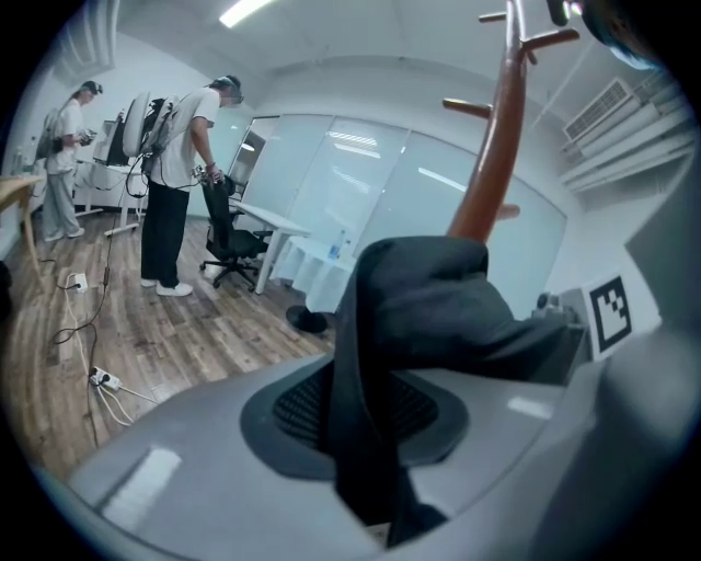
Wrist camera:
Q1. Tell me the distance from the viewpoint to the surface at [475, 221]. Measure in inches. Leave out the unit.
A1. 3.8

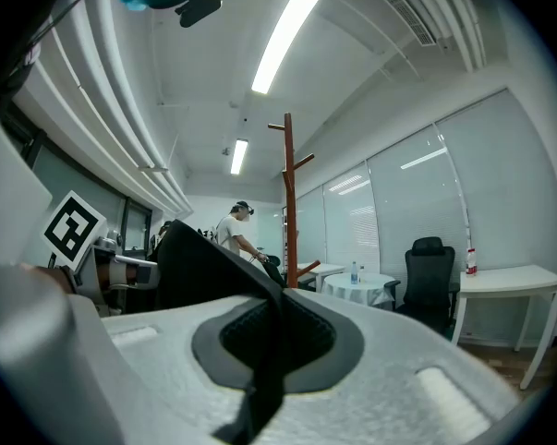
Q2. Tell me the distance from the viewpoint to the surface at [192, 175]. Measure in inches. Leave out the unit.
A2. 150.5

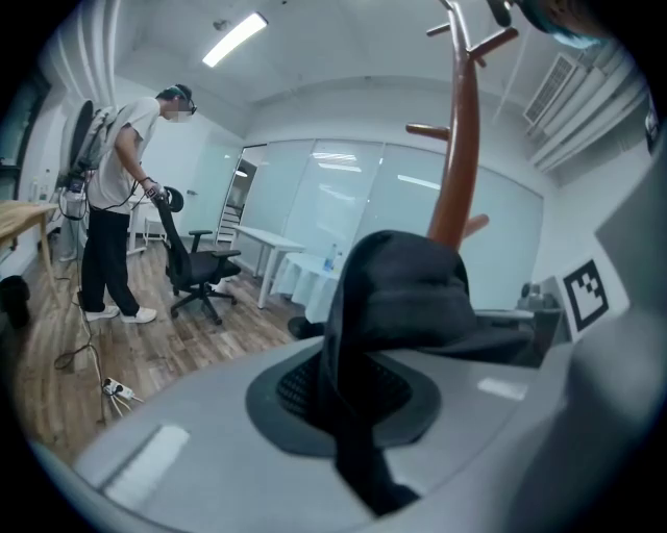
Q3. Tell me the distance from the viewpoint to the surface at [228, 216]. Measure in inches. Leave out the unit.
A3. 139.7

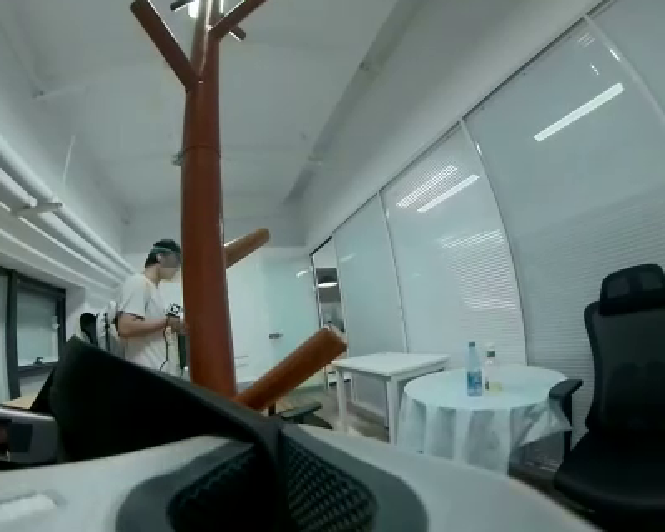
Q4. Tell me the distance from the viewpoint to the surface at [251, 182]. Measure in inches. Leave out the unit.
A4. 150.8

